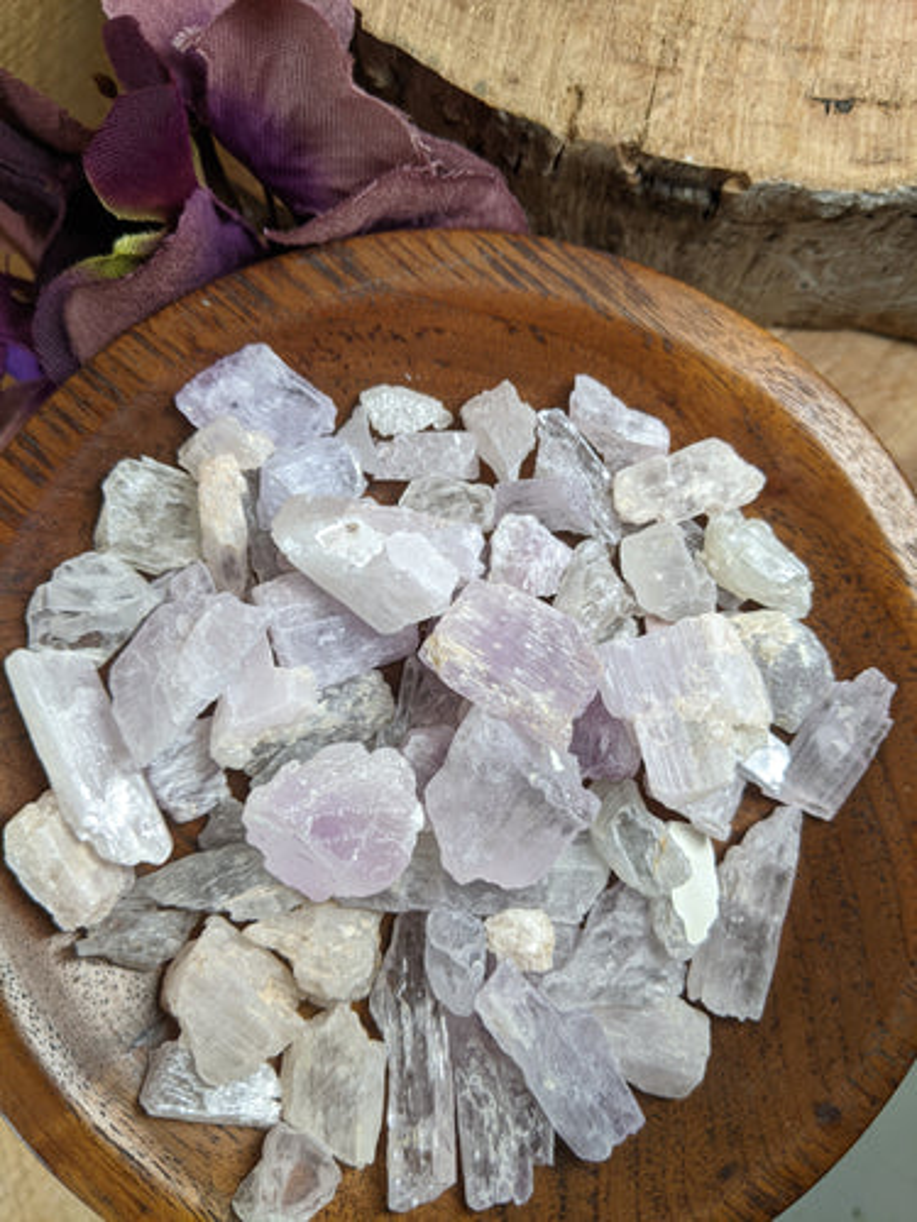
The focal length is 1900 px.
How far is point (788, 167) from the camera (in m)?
0.259
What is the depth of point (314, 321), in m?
0.258
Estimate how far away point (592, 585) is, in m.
0.251
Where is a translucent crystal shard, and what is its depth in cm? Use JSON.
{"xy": [414, 1071], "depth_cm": 24.3}
